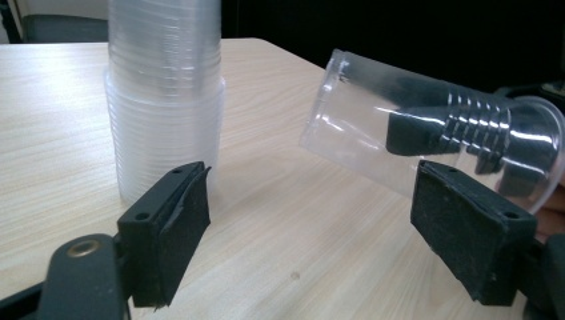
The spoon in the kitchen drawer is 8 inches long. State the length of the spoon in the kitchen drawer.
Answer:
The spoon in the kitchen drawer is 8 inches long.
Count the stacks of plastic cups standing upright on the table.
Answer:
There is one upright stack of plastic cups.
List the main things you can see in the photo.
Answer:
A stack of clear plastic cups, a tilted clear plastic cup, a light wooden table and two black gripper fingers are in view.
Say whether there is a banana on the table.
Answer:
No, there isn't.
Need depth of the surface at <473, 94> from the camera. (Unit: centimetres)
Answer:
around 13.8 cm
Check whether the distance from the camera to the cup at <413, 126> is below 6 cm.
Answer:
no
